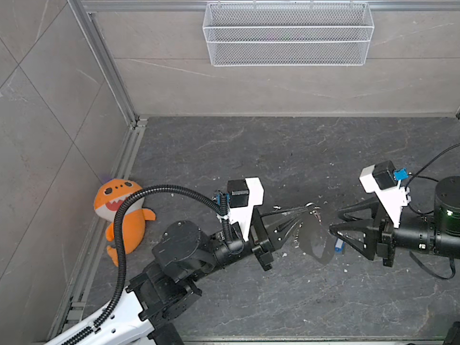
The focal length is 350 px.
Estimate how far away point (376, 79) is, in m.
1.107
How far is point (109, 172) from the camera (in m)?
1.147
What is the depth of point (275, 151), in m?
1.138
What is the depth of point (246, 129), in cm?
119.6
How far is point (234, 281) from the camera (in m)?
0.863
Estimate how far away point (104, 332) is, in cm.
46.3
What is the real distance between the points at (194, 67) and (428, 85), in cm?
77.6
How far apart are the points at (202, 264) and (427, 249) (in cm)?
32.4
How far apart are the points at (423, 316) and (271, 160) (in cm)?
58.8
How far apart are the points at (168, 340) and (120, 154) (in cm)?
71.6
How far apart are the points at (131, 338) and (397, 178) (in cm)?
43.6
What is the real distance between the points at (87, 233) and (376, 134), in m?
0.950
